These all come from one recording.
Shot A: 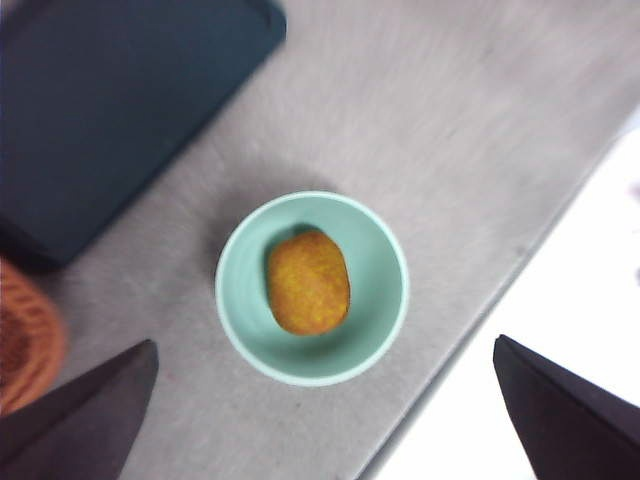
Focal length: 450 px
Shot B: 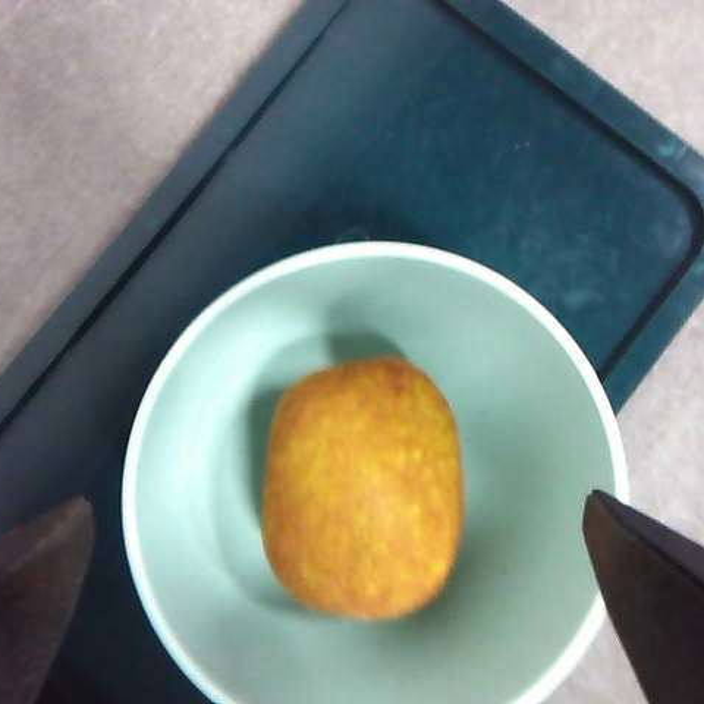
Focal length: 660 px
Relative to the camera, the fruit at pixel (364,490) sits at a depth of 17.1 centimeters.
